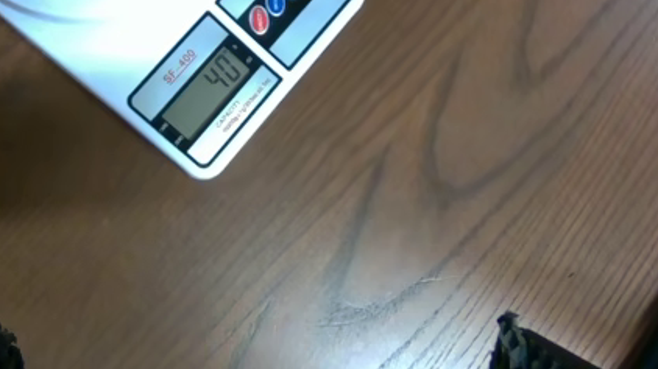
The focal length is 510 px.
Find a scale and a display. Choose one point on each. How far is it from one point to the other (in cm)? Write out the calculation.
Scale: pixel (189, 42), depth ≈ 27.1 cm
Display: pixel (214, 84), depth ≈ 27.4 cm
Difference across the image ≈ 2.6 cm
Depth difference = 27.4 − 27.1 = 0.3 cm
Total distance = √(difference across the image² + depth difference²) = √(2.6² + 0.3²) = 2.6 cm
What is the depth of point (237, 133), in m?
0.276
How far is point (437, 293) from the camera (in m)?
0.298
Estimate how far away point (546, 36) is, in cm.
32.7
